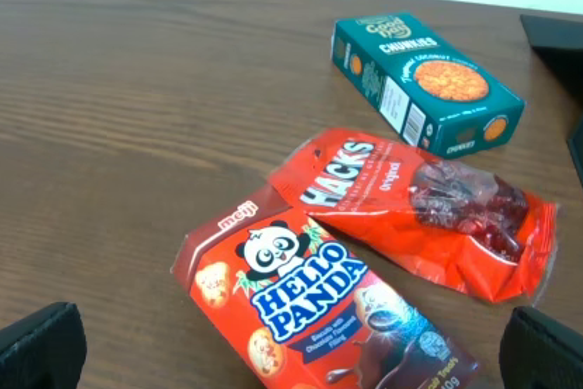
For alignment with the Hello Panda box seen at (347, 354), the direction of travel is right.
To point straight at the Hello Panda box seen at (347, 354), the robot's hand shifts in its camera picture down.
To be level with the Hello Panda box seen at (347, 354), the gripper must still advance 6.7 cm.
